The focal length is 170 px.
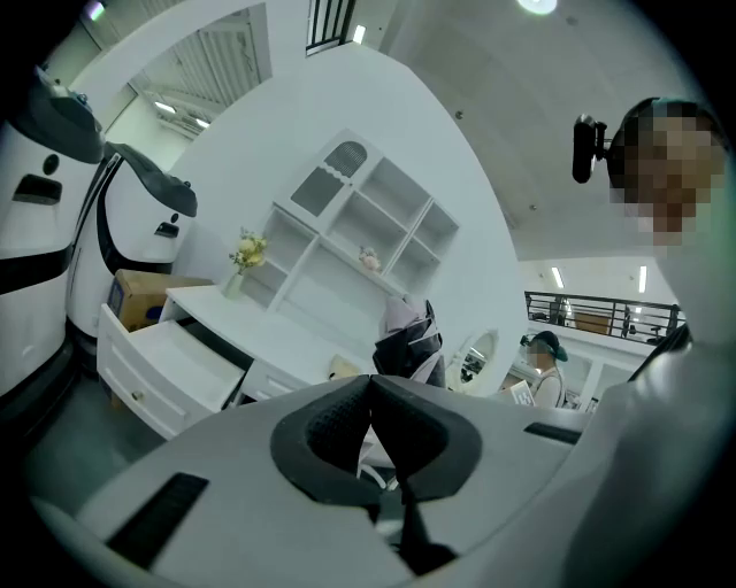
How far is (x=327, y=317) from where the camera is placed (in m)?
1.188

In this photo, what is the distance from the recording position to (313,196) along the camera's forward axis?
0.858m

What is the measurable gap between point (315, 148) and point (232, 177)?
25.70 inches

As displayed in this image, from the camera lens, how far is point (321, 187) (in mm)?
866

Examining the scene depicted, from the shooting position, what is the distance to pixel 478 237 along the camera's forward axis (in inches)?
61.16

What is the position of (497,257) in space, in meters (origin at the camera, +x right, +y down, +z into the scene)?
(1.439, -0.384, 1.657)

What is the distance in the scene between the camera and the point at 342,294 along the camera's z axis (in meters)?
1.210

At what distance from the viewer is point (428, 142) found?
1321mm

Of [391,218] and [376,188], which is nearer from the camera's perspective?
[391,218]

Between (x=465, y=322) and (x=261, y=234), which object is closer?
(x=261, y=234)

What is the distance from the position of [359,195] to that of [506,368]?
2628 mm

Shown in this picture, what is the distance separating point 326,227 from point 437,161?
1.352 meters

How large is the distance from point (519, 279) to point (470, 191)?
4.206 feet

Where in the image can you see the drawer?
[173, 361]

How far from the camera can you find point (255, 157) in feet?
3.152

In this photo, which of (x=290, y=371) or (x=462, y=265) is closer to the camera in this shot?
(x=290, y=371)

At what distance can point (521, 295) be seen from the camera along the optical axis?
1842 millimetres

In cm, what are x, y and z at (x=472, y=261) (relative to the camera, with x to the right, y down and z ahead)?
(101.9, -30.4, 154.2)
